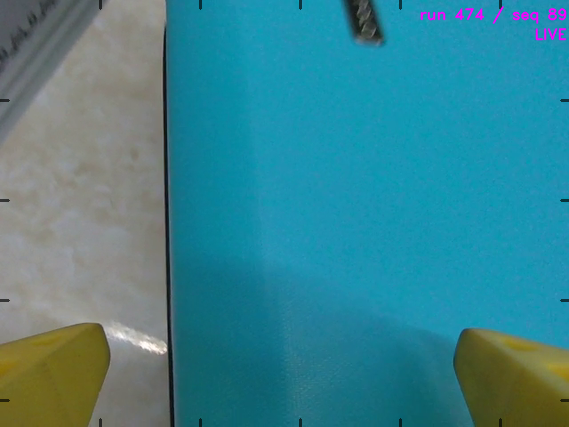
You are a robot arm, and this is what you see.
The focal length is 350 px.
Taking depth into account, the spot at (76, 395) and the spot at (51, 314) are 9.2 inches apart.
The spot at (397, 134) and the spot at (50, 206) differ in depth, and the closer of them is the spot at (397, 134).
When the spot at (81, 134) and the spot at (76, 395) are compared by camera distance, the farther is the spot at (81, 134).
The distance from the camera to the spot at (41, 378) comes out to 2.7 inches.
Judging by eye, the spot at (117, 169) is 12.8 inches from the camera.
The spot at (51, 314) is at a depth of 10.7 inches.
